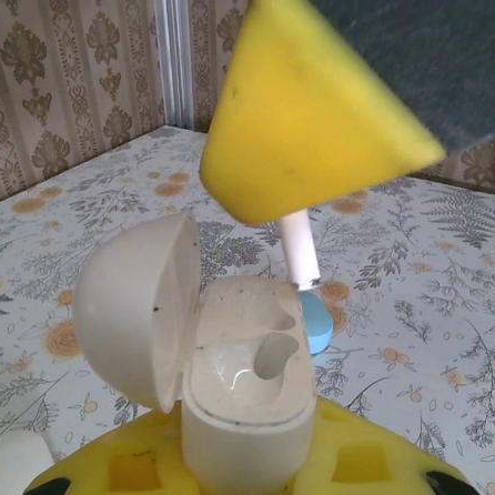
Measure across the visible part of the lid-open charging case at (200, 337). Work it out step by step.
Actual size: about 4.3 cm
Edges: (117, 236), (302, 461)
Apparent size = sqrt((302 - 117)^2 + (461 - 236)^2) = 291 px
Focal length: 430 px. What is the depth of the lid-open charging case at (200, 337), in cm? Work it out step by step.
Depth = focal length * actual size / apparent size = 430 * 4.3 / 291 = 6.4 cm
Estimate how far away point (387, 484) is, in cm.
5.8
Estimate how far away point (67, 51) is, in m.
0.606
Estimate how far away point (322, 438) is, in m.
0.069
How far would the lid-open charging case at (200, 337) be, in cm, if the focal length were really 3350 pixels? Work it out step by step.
Depth = focal length * actual size / apparent size = 3350 * 4.3 / 291 = 49.5 cm
